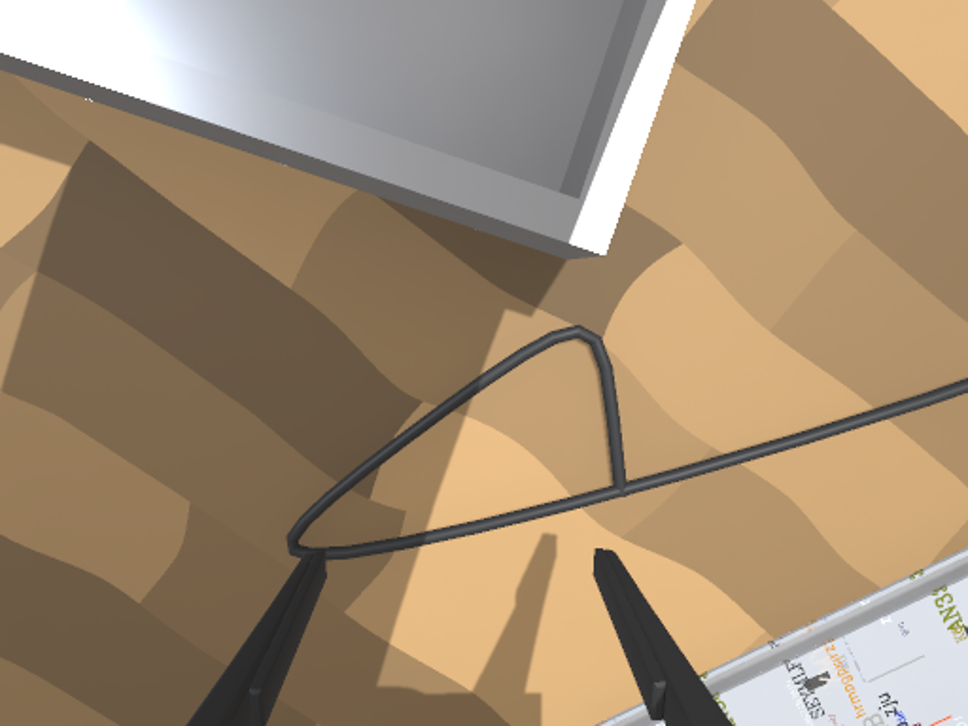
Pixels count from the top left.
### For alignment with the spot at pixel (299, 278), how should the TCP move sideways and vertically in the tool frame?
Jog 0.042 meters to the left and 0.059 meters up.

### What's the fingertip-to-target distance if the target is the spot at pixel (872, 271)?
I estimate 0.129 meters.

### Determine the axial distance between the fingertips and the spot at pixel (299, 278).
0.038 meters in the pointing direction.

